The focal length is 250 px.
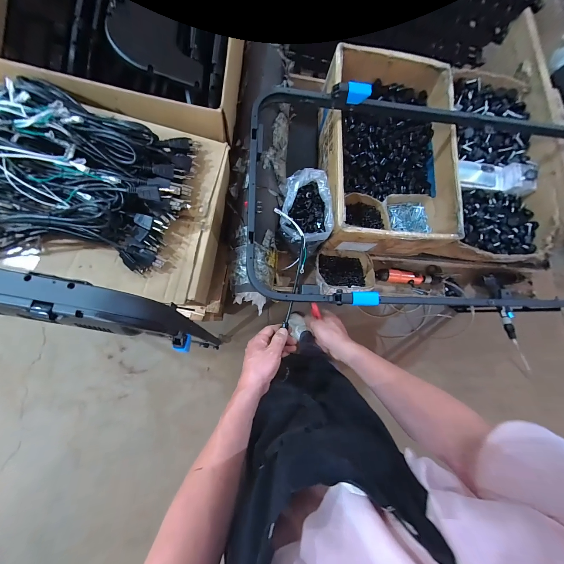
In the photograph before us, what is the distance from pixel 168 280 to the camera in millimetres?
480

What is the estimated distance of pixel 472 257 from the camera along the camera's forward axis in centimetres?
78.3

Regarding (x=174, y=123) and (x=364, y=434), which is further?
(x=174, y=123)

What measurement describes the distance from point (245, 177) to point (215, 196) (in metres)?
0.111

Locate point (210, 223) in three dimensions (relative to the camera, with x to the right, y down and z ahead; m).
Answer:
(-0.142, -0.116, 0.500)

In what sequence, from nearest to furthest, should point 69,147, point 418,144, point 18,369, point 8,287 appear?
point 8,287
point 69,147
point 418,144
point 18,369

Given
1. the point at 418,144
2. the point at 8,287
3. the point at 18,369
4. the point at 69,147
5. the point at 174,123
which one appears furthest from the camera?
the point at 18,369

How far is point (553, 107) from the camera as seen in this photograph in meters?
0.848

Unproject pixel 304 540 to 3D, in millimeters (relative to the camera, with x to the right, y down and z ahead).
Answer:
(23, 266, 261)

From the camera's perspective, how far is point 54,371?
1.257 m

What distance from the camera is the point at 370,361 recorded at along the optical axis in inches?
19.82

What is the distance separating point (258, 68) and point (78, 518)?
2.044 m

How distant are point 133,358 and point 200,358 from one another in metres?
0.333

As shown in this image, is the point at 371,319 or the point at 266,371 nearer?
the point at 266,371

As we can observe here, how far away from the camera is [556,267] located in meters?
0.853

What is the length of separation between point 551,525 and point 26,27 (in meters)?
1.107

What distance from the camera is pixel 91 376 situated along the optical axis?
50.23 inches

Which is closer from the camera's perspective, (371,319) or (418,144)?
(418,144)

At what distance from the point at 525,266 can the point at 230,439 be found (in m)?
1.243

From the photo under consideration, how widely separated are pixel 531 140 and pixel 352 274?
2.595 feet

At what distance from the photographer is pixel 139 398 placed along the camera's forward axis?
4.285ft

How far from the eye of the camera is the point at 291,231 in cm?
60.8

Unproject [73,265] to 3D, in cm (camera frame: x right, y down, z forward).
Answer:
(-38.2, -3.1, 46.2)
